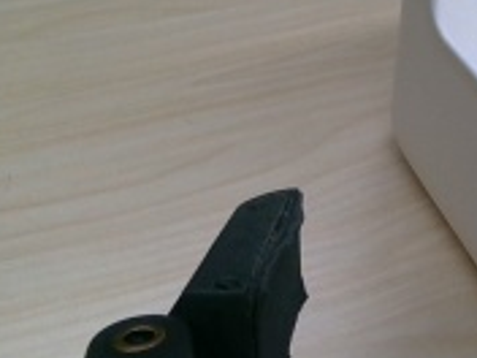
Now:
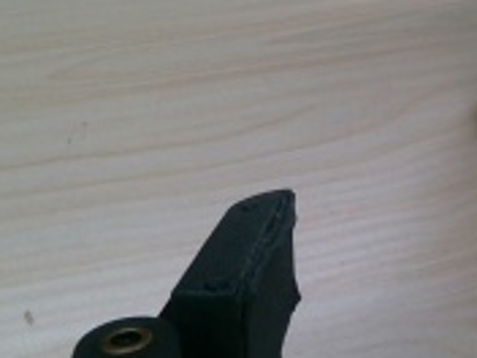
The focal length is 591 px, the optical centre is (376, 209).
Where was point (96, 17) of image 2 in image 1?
[22, 72]
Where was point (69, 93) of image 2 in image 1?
out of view
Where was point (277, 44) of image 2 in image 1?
[200, 86]
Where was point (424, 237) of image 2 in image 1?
[339, 264]
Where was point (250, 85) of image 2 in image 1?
[172, 128]
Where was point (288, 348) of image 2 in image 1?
out of view
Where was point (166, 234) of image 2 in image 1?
[87, 280]
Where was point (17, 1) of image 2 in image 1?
out of view
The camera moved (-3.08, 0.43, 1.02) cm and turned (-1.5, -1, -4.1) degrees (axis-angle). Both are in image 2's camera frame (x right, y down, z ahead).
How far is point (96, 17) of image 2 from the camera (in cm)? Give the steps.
In image 1: (22, 72)
Lens distortion: small
Corrected for the turn = (22, 72) rotated by (1.5, 1, 4.1) degrees = (45, 32)
Parallax in x = 45 - 96 = -51 px
Pixels from centre = 45 - 376 = -331 px
Depth = (focal length * move right - pixels from centre * move ahead) / parallax = (591 * (-3.08) - (-331) * 1.02) / (-51) = (-1820.28 - (-337.62)) / (-51) = -1482.66 / (-51) = 29.1 cm
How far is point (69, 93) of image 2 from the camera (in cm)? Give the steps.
In image 1: out of view, so can't triangulate
Estimated depth: about 25.2 cm
